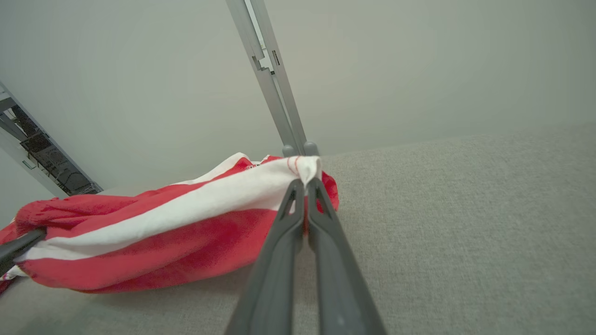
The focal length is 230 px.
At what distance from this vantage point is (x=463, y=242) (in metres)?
0.19

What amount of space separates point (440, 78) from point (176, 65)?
0.66 m

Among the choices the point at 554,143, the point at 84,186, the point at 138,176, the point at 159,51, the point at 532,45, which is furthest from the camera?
the point at 84,186

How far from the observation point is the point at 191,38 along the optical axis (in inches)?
22.32

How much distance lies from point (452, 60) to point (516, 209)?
1.351 ft

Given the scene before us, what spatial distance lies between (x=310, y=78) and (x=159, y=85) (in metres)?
0.45

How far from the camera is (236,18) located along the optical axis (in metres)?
0.52

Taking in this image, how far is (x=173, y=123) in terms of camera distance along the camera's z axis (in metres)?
0.73

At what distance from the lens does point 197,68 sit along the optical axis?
60.9 centimetres

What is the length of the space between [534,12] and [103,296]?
814mm

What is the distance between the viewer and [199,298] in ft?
0.70

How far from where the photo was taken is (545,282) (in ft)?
0.49

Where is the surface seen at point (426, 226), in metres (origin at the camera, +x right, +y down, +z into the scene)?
(0.120, 0.056, 0.211)

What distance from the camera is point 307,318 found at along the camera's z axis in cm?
17.5

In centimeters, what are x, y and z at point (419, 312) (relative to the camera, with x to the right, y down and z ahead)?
(8.6, 10.3, 15.8)

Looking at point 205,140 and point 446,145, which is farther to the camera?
point 205,140

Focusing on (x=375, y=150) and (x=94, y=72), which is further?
(x=94, y=72)

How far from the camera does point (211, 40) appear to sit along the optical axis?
0.56m

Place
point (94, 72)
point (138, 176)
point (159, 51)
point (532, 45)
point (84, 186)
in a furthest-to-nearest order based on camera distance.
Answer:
1. point (84, 186)
2. point (138, 176)
3. point (94, 72)
4. point (159, 51)
5. point (532, 45)

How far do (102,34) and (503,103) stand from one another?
103.0cm

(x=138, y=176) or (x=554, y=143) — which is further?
(x=138, y=176)

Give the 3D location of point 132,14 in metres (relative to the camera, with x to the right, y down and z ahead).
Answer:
(-0.416, -0.383, 0.555)

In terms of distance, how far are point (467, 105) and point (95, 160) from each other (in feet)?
4.27
